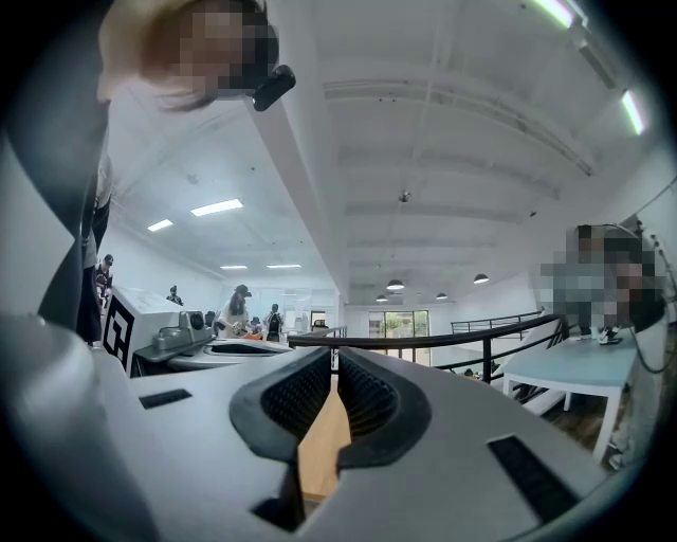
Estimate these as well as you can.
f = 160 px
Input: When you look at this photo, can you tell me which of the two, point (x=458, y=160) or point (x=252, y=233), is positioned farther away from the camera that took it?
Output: point (x=252, y=233)
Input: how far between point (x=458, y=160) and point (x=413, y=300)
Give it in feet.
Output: Close to 21.3 feet.
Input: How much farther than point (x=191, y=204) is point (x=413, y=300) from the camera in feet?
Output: Something like 13.3 feet.
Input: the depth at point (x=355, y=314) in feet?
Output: I'd estimate 26.4 feet.
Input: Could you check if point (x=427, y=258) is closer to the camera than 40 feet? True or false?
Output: True
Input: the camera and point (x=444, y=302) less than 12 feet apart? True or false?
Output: False
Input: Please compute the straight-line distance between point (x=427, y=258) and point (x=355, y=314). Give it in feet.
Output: Around 14.5 feet, point to point.
